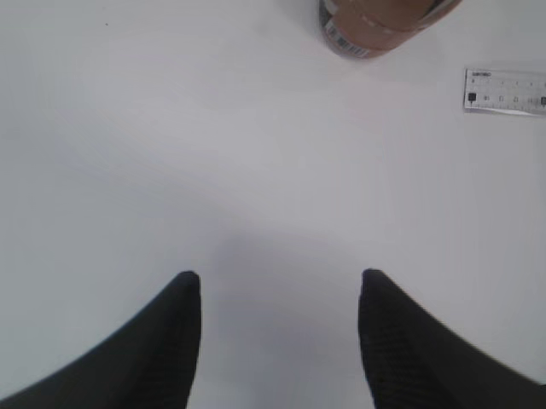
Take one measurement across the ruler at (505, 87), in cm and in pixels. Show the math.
Actual size: about 2.7 cm
Edge pixels: (504, 113), (506, 71)
Size in pixels = sqrt((506 - 504)^2 + (113 - 71)^2) = 42 px
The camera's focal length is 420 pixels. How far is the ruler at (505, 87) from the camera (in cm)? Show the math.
Distance from the camera = focal length * actual size / size in pixels = 420 * 2.7 / 42 = 27.0 cm
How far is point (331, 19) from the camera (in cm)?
22.9
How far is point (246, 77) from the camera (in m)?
0.249
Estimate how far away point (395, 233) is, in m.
0.271
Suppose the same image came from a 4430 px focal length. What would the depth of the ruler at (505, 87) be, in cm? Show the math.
Distance from the camera = focal length * actual size / size in pixels = 4430 * 2.7 / 42 = 284.8 cm
